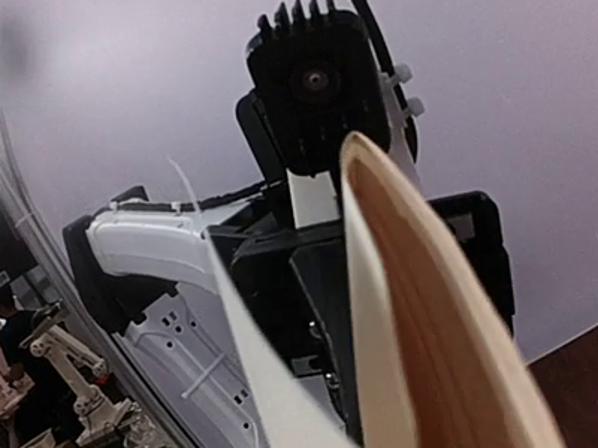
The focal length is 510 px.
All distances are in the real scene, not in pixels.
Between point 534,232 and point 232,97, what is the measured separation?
1.410 feet

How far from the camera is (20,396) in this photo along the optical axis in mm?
2985

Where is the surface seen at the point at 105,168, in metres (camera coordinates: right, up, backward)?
(-0.268, 0.079, -0.668)

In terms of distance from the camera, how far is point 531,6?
56.0 cm

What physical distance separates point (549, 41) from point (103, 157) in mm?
610

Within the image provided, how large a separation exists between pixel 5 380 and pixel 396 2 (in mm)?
3742

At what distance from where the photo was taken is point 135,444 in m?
1.02

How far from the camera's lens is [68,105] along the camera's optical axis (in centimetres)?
65.6

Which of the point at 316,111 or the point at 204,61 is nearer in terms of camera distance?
the point at 316,111

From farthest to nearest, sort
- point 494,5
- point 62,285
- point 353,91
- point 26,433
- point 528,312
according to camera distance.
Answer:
point 26,433 > point 62,285 > point 528,312 > point 494,5 > point 353,91

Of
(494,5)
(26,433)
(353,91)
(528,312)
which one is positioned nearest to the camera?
(353,91)

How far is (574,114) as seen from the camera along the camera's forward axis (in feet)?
1.91

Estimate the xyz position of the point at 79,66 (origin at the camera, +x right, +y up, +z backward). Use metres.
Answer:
(-0.307, 0.220, -0.642)

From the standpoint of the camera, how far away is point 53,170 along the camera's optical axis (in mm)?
679

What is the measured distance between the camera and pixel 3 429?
2.94 meters

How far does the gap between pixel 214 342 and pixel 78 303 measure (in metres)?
0.32

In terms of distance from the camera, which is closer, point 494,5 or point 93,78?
point 494,5

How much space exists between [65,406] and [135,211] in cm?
331.0

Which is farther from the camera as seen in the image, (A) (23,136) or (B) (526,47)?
(A) (23,136)

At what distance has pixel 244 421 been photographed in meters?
0.47

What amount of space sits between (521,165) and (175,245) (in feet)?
1.49

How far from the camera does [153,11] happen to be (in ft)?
2.02

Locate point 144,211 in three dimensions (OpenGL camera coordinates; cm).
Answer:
(-13.2, 1.2, -42.1)
